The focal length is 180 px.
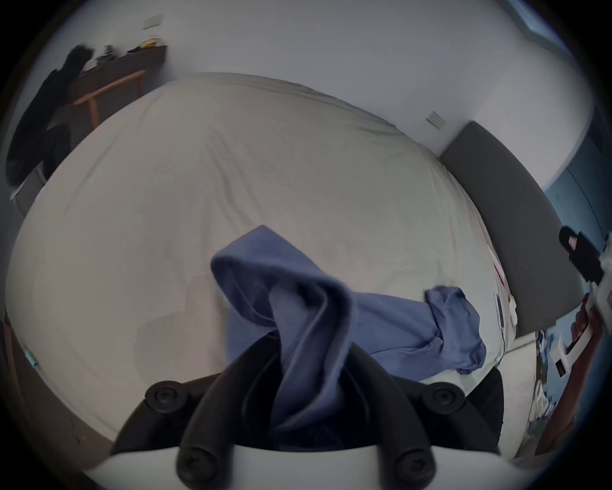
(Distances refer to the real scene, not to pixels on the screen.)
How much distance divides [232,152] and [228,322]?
321 mm

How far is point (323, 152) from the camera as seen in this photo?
1.417 feet

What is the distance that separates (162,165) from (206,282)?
257 mm

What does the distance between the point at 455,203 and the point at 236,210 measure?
3.145ft

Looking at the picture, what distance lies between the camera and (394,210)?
405mm

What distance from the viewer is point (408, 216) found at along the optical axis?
42.0 cm

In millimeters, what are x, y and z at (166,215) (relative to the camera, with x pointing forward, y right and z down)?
(213, -205, -44)

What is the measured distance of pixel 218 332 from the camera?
17.2 centimetres

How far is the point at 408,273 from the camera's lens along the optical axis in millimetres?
316

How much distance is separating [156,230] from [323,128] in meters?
0.569

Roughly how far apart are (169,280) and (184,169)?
0.688 ft

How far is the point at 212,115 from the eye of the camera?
15.22 inches

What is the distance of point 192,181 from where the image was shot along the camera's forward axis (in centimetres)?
25.8

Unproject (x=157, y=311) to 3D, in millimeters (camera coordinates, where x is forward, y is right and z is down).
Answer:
(154, -173, 76)

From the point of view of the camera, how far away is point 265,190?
0.973 ft

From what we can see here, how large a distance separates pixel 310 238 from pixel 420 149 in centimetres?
126.6

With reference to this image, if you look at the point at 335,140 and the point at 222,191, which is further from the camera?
the point at 335,140

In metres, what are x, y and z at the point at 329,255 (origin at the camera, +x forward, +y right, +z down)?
(0.273, 0.035, 0.015)

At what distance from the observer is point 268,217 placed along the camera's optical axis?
0.892 feet

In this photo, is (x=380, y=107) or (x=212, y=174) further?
(x=380, y=107)

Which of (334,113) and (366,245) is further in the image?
(334,113)

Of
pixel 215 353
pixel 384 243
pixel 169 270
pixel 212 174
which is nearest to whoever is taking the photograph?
pixel 215 353

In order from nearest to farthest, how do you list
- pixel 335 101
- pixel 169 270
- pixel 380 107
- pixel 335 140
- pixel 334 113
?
1. pixel 169 270
2. pixel 335 140
3. pixel 334 113
4. pixel 335 101
5. pixel 380 107
